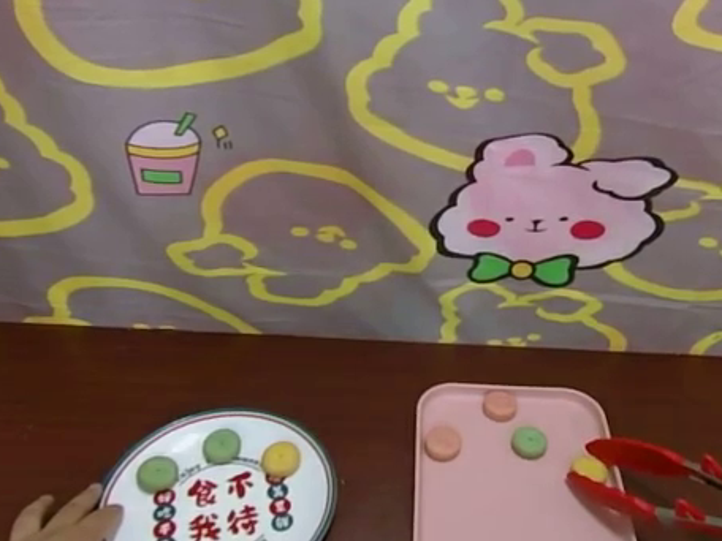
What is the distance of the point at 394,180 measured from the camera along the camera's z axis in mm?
619

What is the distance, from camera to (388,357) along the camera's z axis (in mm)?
767

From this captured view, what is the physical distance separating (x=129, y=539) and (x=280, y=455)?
0.411 ft

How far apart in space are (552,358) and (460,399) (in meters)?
0.126

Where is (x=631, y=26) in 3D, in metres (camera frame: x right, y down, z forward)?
(0.181, -0.180, 0.471)

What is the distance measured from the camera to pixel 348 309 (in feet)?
2.431

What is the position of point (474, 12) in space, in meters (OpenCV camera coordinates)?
(0.078, -0.195, 0.491)

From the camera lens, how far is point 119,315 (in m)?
0.770

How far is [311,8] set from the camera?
1.620 ft

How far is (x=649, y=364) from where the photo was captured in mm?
752

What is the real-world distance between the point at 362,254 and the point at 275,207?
9.3cm

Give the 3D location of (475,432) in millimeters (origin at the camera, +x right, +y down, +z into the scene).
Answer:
(103, 158, 661)

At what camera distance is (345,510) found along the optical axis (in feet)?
1.985

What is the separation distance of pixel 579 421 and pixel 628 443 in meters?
0.070

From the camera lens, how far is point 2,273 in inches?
29.37

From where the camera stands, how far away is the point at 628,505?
1.870 ft
